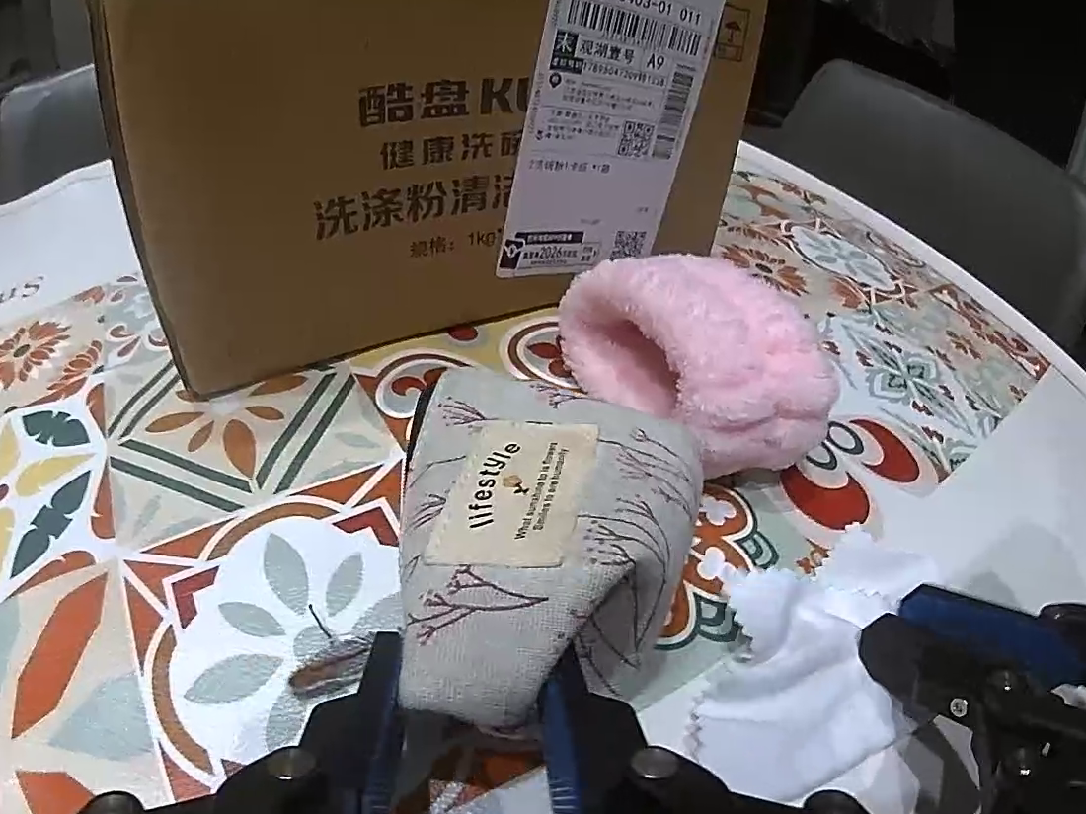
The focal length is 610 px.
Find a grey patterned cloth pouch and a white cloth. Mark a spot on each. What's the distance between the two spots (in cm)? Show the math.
Grey patterned cloth pouch: at (546, 505), depth ≈ 11.3 cm
White cloth: at (787, 710), depth ≈ 12.6 cm
Difference in the image plane ≈ 8.0 cm
Depth difference = 12.6 - 11.3 = 1.3 cm
Distance = √(difference in the image plane² + depth difference²) = √(8.0² + 1.3²) = 8.1 cm
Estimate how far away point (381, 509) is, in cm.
16.4
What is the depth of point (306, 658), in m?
0.134
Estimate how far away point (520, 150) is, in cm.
17.3
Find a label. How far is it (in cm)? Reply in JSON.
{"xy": [628, 29], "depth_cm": 14.9}
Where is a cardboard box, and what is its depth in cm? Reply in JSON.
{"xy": [293, 73], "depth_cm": 12.6}
